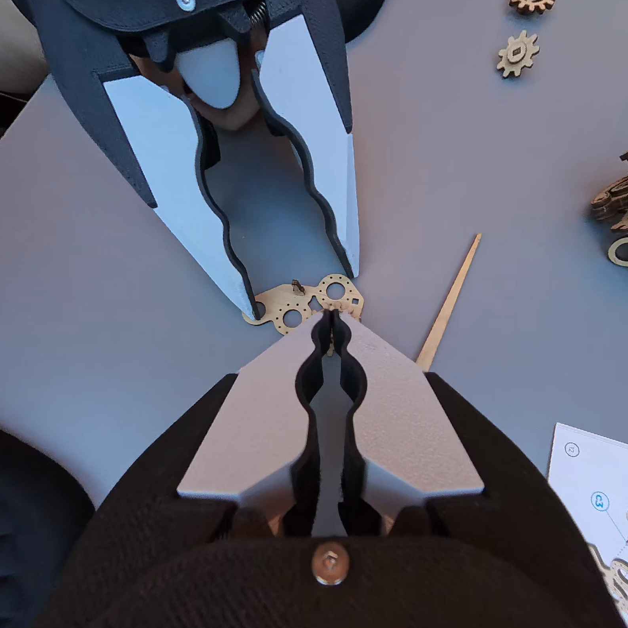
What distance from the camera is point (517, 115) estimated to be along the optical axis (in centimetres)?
19.8

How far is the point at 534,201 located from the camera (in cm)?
17.9

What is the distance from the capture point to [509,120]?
19.8 centimetres

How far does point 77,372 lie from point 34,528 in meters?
0.072

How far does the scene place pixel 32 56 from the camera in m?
0.245

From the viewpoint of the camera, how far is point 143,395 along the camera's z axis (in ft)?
0.556

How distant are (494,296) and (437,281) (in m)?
0.031

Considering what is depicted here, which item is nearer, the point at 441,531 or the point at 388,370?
the point at 441,531

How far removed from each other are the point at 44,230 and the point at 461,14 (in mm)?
301

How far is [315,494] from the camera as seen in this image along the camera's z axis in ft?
0.471

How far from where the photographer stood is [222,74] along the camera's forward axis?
0.493ft

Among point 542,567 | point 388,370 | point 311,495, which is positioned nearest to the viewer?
point 542,567

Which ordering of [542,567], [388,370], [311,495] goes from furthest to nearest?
[311,495] > [388,370] > [542,567]

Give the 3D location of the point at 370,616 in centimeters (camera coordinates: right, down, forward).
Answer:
(0.8, 4.2, 4.1)

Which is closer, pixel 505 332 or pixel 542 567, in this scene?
pixel 542 567

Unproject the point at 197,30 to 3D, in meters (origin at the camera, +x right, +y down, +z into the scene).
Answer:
(-0.041, -0.101, 0.129)

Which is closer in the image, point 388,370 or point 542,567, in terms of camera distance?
point 542,567

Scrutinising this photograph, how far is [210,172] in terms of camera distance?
0.684 feet

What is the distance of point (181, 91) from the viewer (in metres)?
0.164

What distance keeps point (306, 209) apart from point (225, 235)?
0.065 meters

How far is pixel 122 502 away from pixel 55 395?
5.83 inches

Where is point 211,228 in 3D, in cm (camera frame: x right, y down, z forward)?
(-4.2, -3.5, 14.3)

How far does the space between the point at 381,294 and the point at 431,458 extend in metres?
0.114
